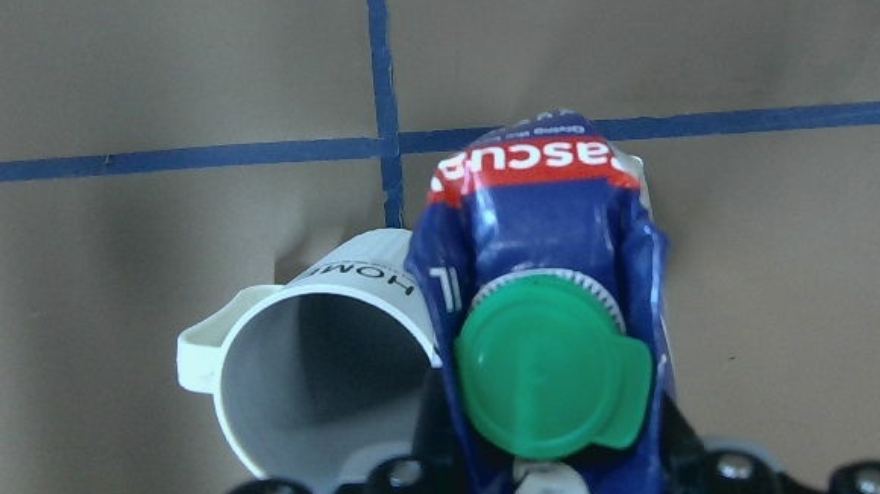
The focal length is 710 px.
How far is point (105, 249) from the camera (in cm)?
35.0
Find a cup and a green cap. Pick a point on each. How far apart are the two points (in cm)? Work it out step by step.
Cup: pixel (311, 364), depth: about 31.5 cm
Green cap: pixel (554, 384), depth: about 12.6 cm
Difference across the image: about 10.5 cm
Depth difference = 31.5 - 12.6 = 18.9 cm
Straight-line distance = sqrt(difference across the image^2 + depth difference^2) = sqrt(10.5^2 + 18.9^2) = 21.6 cm
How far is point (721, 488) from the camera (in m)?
0.106
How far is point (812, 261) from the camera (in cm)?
31.5
